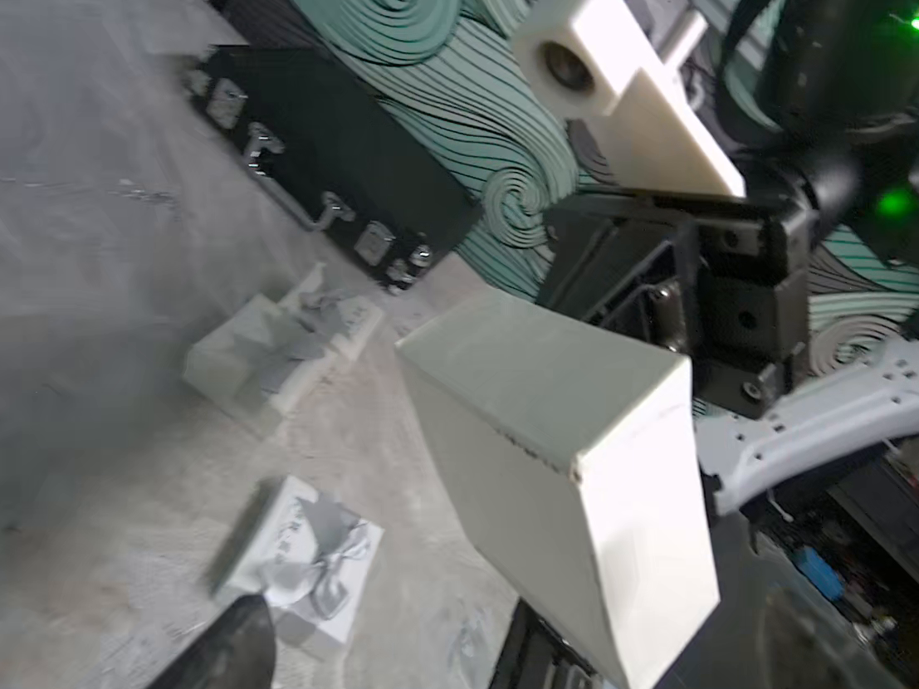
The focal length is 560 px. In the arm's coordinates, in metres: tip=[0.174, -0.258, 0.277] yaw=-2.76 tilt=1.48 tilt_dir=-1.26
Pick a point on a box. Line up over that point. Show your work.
Box: pixel (559, 473)
Spot straight below the gripper: below the image
Gap right in the image ≈ -0.001 m
Gap up in the image ≈ 0.017 m
Image right, in the arm's axes = (cos(yaw), sin(yaw)) = (cos(-2.76), sin(-2.76)) = (-0.928, -0.372)
Image up, in the arm's axes = (-sin(yaw), cos(yaw)) = (0.372, -0.928)
Move = gap right * image right + gap up * image up = -0.001 * (-0.928, -0.372) + 0.017 * (0.372, -0.928) = (0.007, -0.015) m
Target = tip + move = (0.174, -0.258) + (0.007, -0.015) = (0.181, -0.273) m
Length of the move = sqrt(0.007^2 + (-0.015)^2) = 0.017 m
Lined up before the move (within 0.02 m)? 0.017 < 0.02, so yes
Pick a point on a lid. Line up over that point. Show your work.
Lid: pixel (309, 559)
Spot straight below the gripper: below the image
Gap right in the image ≈ 0.026 m
Gap up in the image ≈ 0.143 m
Image right, in the arm's axes = (cos(yaw), sin(yaw)) = (cos(-2.76), sin(-2.76)) = (-0.928, -0.372)
Image up, in the arm's axes = (-sin(yaw), cos(yaw)) = (0.372, -0.928)
Move = gap right * image right + gap up * image up = 0.026 * (-0.928, -0.372) + 0.143 * (0.372, -0.928) = (0.029, -0.142) m
Target = tip + move = (0.174, -0.258) + (0.029, -0.142) = (0.203, -0.400) m
Length of the move = sqrt(0.029^2 + (-0.142)^2) = 0.145 m
Lined up before the move (within 0.02 m)? 0.145 >= 0.02, so no
